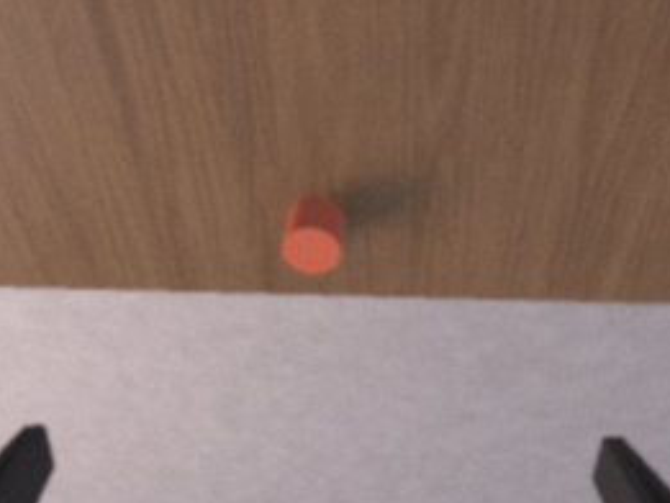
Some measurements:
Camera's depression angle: 49°
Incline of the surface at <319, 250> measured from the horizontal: 1°
